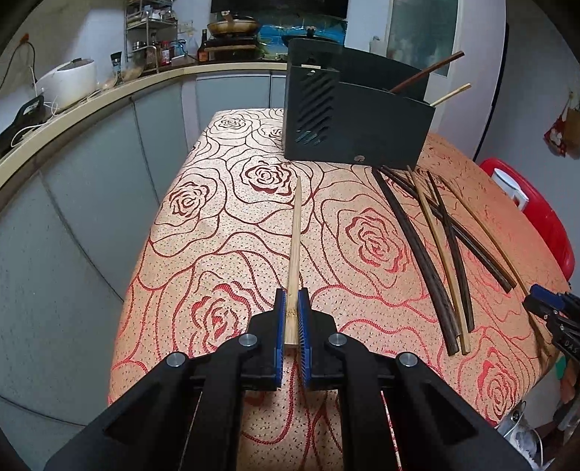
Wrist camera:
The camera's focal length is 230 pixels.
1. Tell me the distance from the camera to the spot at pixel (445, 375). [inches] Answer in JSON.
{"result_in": 4.3}
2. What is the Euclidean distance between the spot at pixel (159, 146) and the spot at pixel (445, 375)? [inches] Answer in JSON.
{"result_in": 40.7}
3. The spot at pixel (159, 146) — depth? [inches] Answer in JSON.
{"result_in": 30.5}
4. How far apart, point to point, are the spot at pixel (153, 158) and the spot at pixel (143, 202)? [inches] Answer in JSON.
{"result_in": 7.4}
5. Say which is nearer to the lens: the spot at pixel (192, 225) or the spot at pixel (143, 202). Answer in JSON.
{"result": "spot at pixel (192, 225)"}
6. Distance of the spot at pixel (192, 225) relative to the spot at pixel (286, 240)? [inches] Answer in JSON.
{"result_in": 3.4}
